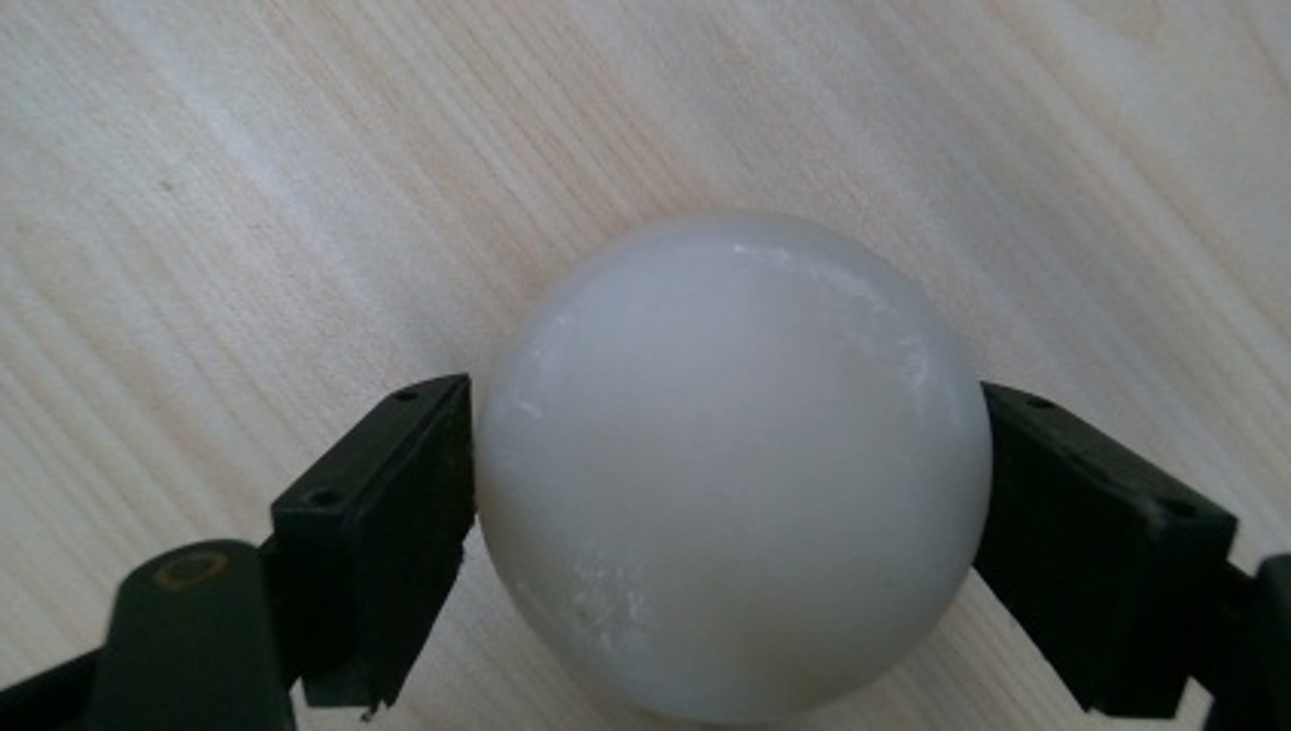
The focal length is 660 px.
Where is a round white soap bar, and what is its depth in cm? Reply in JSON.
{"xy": [732, 446], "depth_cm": 7.8}
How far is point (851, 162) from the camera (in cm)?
10.9
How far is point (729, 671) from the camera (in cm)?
8.1
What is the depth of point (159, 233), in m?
0.108
